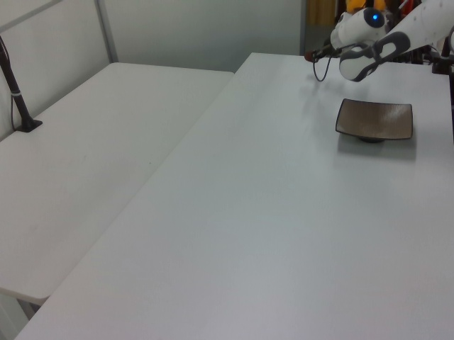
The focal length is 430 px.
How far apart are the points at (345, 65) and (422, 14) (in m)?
0.27
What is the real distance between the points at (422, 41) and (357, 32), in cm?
22.7
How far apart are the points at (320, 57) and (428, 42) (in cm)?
45.9
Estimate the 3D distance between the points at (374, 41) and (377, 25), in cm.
5.3
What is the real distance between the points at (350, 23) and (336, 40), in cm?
8.5
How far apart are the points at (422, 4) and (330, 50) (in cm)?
39.3
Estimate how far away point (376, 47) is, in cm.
122.8
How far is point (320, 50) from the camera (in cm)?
152.3
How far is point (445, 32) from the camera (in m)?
1.10
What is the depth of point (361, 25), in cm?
130.4
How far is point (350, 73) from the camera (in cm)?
133.3
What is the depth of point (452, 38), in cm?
100.7
